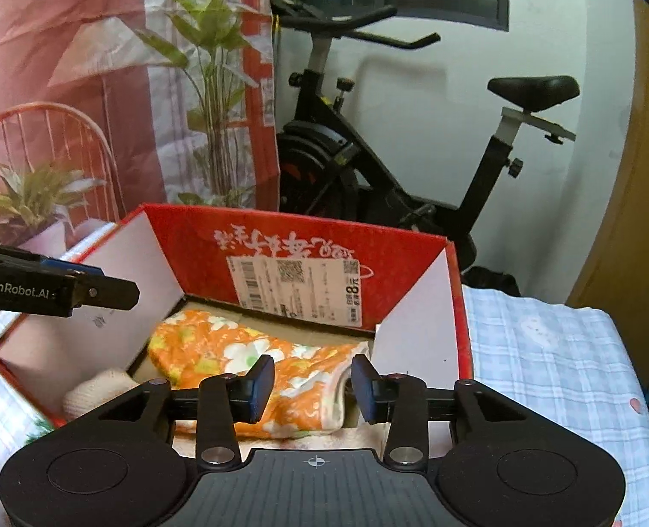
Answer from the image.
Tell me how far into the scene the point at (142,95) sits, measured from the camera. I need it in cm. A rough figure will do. 53 cm
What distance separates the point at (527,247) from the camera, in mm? 1006 mm
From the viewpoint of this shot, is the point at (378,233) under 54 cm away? yes
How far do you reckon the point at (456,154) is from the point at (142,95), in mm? 960 mm
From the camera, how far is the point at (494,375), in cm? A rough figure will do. 28 cm
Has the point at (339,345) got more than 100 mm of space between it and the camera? yes
